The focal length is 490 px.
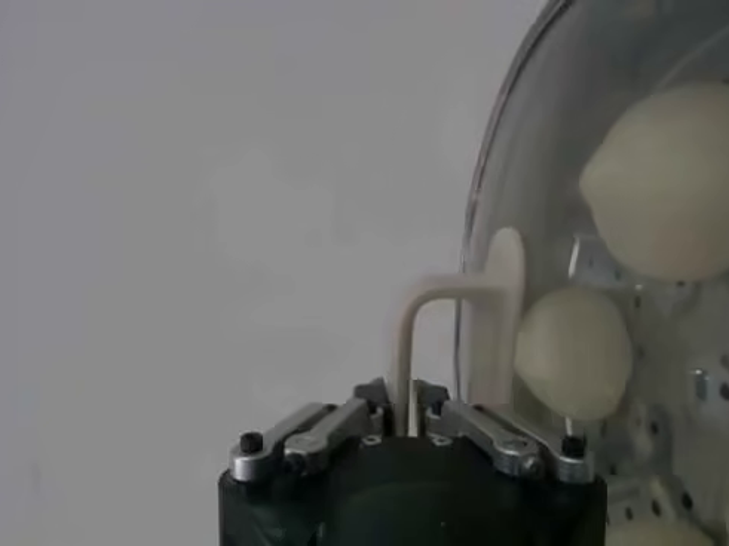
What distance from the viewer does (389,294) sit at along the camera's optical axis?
1.512ft

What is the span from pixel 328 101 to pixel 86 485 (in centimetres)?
43.9

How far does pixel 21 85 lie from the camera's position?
0.42 meters

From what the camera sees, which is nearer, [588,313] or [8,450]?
[588,313]

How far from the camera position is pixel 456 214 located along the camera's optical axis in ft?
1.49

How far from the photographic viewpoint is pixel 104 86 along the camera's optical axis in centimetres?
42.1

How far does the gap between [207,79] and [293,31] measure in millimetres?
84

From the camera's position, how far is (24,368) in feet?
1.51

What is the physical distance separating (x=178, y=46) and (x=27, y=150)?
0.537 feet

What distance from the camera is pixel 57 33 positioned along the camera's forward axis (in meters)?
0.41

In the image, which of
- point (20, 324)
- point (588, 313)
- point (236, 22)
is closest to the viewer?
point (588, 313)

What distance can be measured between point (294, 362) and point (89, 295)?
198 millimetres

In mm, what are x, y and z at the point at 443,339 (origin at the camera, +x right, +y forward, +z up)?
(77, 474, -64)

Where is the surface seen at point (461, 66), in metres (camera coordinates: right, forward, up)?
(0.086, 0.431, 0.183)

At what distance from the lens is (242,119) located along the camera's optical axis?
1.391 feet

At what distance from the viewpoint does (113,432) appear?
18.67 inches

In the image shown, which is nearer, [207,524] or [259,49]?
[259,49]
